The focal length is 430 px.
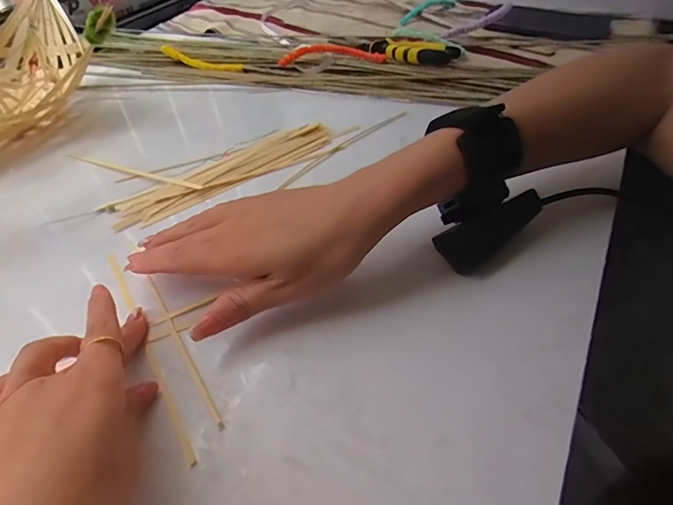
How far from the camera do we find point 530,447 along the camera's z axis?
20.4cm

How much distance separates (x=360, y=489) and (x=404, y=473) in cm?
2.2

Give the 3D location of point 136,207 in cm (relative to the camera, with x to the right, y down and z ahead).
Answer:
(-16.0, -3.6, 34.6)

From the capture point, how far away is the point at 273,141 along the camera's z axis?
0.40 meters

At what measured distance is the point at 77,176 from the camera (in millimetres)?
387

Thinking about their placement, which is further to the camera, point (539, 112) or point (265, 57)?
point (265, 57)

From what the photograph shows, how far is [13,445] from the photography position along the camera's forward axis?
15.8 cm

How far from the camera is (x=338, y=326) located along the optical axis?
0.26 metres

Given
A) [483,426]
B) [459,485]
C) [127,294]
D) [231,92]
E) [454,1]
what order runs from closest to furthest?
[459,485] → [483,426] → [127,294] → [231,92] → [454,1]

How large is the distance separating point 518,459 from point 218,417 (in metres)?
0.15

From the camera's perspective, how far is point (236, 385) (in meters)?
0.23

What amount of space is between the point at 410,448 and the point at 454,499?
1.10 inches

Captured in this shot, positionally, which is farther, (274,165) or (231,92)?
(231,92)

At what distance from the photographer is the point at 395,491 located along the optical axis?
0.632 feet

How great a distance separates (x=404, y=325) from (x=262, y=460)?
0.11m

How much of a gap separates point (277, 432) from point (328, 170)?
0.23m

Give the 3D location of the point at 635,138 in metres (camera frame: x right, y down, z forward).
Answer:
(0.190, -0.072, 0.273)

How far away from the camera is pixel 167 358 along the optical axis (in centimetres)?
25.0

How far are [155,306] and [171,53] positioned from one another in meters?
0.39

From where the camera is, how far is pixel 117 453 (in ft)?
0.56

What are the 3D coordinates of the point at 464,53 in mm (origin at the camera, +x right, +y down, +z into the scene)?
(151, -234, 505)

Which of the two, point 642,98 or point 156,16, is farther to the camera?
point 156,16

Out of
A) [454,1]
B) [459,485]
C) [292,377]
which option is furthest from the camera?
[454,1]
